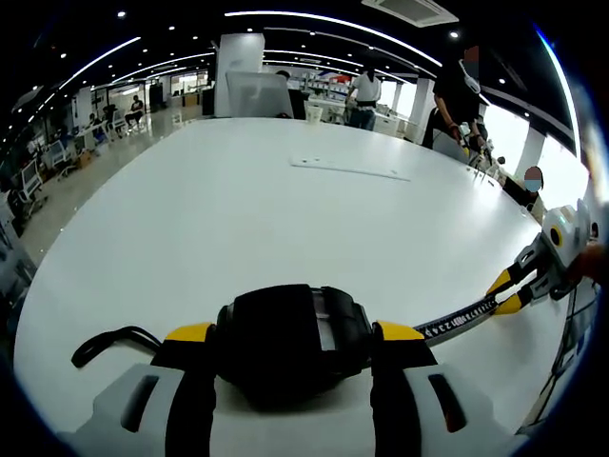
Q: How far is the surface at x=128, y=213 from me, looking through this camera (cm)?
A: That's 23.4 centimetres.
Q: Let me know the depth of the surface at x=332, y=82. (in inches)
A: 193.4 inches, roughly.
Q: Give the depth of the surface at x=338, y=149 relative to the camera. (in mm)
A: It's about 540 millimetres away.
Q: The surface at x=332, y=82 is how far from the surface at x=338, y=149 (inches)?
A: Roughly 247.1 inches in a straight line.
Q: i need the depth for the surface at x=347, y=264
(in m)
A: That's 0.217 metres.
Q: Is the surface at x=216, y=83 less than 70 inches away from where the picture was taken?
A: no
